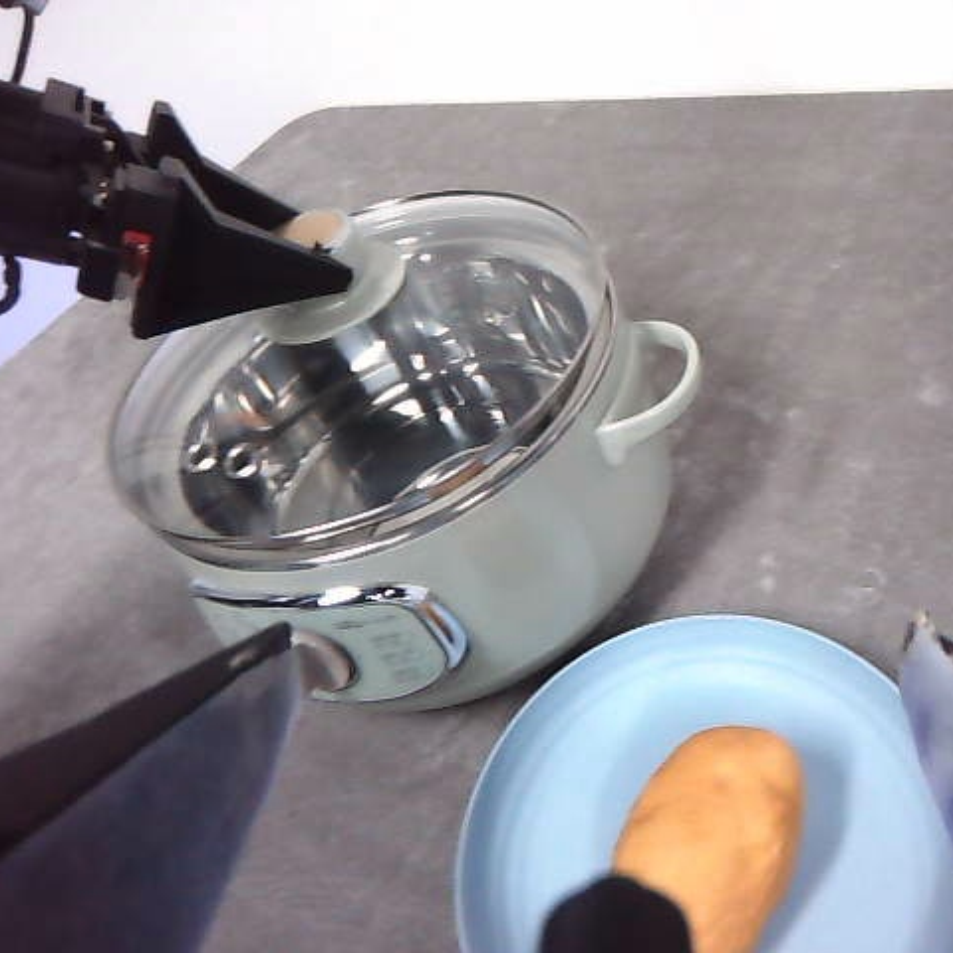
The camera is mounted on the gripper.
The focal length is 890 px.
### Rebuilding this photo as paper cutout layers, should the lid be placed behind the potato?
Yes

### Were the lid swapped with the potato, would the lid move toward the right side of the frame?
Yes

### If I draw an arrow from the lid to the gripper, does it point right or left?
Right

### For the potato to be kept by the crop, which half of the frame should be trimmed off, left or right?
Left

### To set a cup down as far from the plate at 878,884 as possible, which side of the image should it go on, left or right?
Left

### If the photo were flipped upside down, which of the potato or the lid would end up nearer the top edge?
The potato

